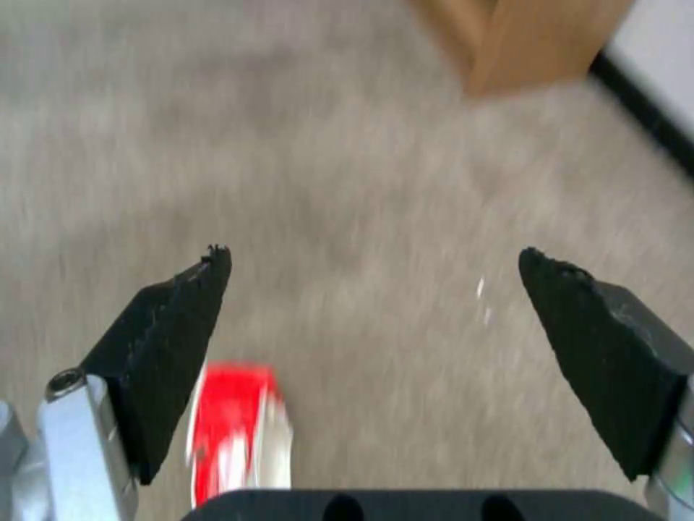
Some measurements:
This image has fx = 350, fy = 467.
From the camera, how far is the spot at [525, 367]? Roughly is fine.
406 millimetres
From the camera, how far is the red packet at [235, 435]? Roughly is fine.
287 millimetres
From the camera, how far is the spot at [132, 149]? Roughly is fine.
452 millimetres
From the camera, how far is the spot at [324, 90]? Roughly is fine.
574 millimetres
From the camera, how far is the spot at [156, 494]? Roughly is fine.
292 millimetres
